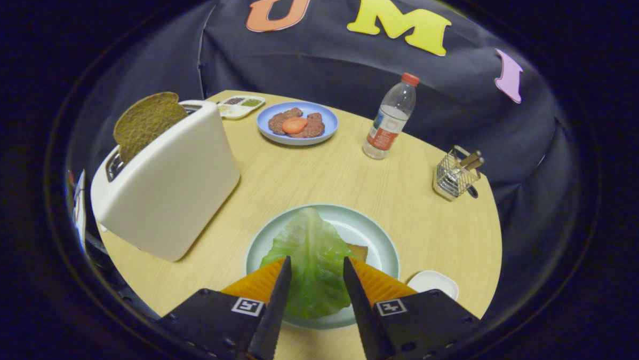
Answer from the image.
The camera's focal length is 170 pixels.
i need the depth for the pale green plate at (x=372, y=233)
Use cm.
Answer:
approximately 23.1 cm
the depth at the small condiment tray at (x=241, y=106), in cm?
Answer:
approximately 43.3 cm
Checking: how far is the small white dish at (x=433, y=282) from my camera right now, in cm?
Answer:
approximately 18.2 cm
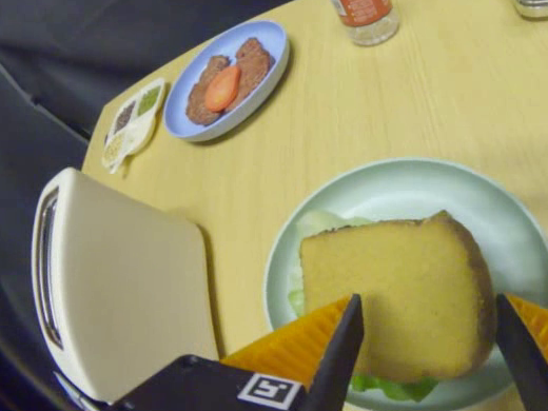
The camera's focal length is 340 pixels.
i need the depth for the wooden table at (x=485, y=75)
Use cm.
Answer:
approximately 23.9 cm
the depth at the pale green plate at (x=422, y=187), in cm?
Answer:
approximately 22.6 cm
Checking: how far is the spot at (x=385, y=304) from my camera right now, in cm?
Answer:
approximately 15.6 cm
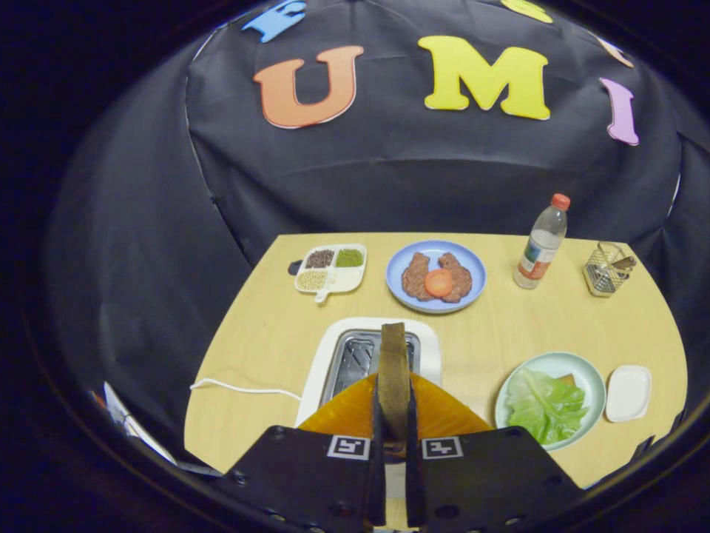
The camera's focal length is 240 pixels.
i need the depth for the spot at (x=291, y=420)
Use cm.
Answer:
approximately 28.6 cm
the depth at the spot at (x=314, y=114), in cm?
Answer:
approximately 51.7 cm
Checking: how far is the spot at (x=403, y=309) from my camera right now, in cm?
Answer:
approximately 42.2 cm
